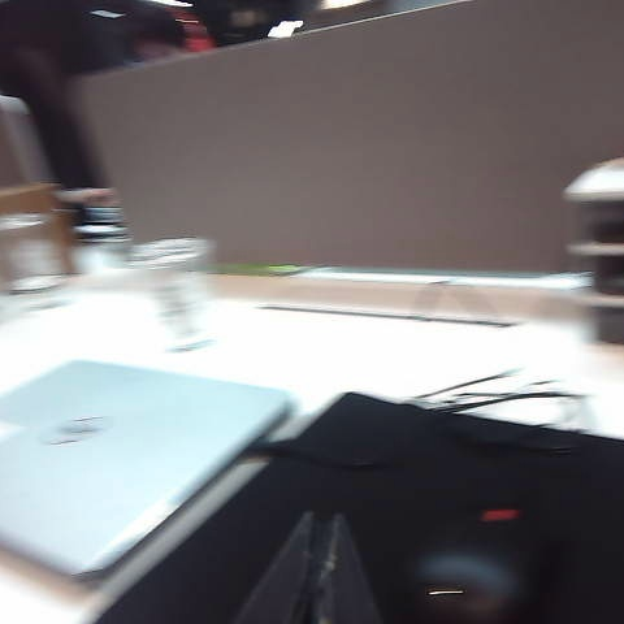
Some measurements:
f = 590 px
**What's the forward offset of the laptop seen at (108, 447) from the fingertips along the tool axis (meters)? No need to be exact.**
0.29

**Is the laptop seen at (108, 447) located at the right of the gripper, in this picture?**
No.

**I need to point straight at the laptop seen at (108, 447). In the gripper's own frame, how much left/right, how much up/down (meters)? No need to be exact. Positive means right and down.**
-0.22, 0.27

